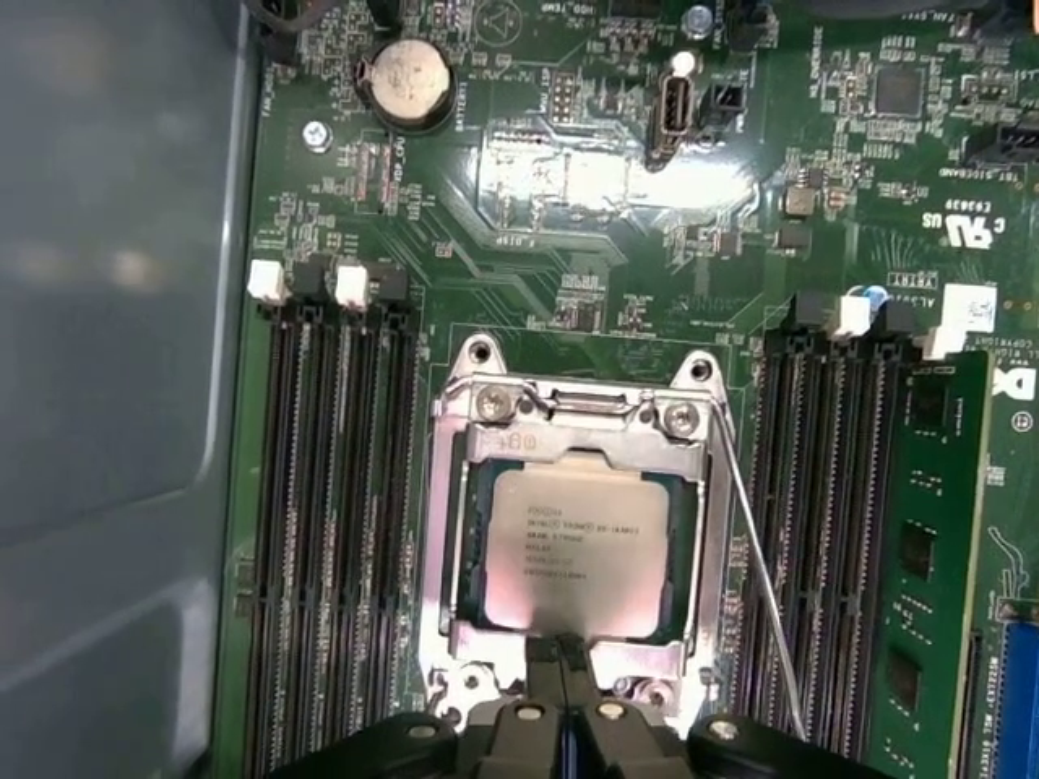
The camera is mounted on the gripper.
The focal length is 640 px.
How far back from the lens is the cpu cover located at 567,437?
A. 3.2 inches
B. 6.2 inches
B
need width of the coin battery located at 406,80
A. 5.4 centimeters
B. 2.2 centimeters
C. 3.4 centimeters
B
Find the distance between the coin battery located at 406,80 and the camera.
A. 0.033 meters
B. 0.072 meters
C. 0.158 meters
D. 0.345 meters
C
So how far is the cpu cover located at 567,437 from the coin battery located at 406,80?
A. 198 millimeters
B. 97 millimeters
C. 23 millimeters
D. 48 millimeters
B
